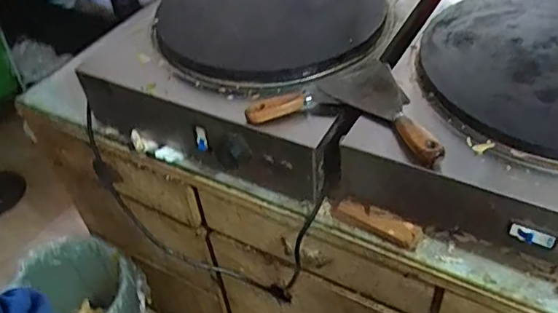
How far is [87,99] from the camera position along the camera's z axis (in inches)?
36.91

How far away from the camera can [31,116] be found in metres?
0.925

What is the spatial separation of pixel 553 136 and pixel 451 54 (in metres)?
0.184

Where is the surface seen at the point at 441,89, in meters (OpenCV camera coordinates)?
(0.214, -0.088, 0.679)

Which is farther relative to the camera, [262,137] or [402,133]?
[262,137]

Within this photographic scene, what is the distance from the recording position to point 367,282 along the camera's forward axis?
0.800m

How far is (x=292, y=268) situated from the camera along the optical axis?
33.06 inches

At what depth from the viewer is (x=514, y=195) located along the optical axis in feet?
1.850

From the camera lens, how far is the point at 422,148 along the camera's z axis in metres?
0.603

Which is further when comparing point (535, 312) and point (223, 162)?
point (223, 162)

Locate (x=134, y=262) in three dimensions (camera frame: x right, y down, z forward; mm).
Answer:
(-338, 248, 1209)

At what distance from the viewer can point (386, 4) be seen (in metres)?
0.869

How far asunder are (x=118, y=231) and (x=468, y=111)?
2.653 feet

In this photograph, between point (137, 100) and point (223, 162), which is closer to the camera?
point (223, 162)

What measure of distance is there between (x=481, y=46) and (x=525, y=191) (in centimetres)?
25.1

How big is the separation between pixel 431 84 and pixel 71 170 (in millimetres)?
735

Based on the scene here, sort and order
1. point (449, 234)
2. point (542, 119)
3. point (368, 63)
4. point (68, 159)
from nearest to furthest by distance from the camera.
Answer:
1. point (542, 119)
2. point (449, 234)
3. point (368, 63)
4. point (68, 159)

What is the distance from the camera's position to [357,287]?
0.821 metres

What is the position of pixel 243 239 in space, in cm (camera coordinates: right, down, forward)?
(-6.1, 14.5, 89.8)

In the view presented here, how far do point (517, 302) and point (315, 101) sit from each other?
36.2 cm

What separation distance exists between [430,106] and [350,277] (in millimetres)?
304

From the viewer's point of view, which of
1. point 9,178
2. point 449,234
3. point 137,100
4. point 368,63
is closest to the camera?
point 449,234

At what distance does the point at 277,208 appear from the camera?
2.546 feet
